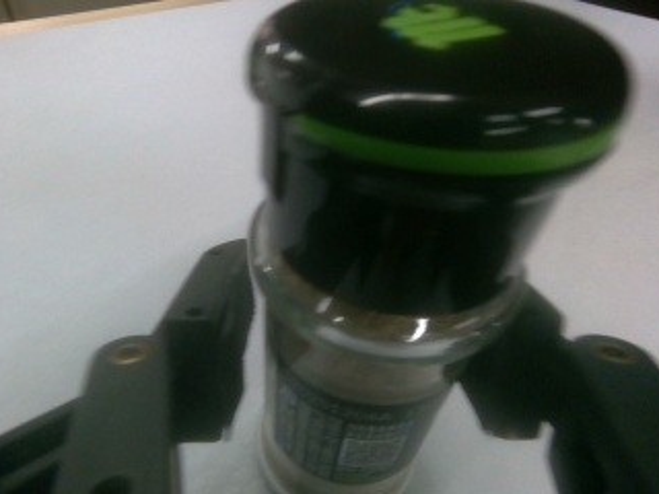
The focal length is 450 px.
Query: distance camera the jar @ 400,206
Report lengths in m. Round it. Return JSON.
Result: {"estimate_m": 0.05}
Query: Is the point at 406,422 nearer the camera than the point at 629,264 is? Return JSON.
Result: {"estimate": true}
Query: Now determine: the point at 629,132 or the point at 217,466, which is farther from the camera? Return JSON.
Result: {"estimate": "point at 629,132"}
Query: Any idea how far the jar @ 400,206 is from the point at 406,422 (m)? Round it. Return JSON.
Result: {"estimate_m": 0.04}
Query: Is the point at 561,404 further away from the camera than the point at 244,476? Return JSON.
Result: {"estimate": false}
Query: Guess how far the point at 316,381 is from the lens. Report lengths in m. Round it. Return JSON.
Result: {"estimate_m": 0.07}
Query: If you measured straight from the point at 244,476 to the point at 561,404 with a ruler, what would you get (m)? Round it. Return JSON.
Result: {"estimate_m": 0.09}
